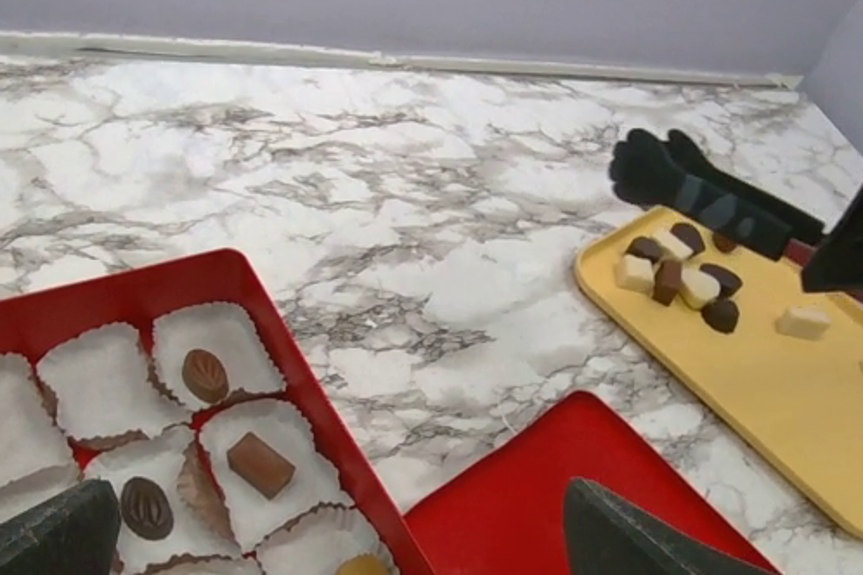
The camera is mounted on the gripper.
If you covered the half of the photo that doesn't show the chocolate at (257, 461), which half would stay visible, right or left?
left
Would lifting the chocolate at (257, 461) straight up in the picture leave it on the right side of the image?
no
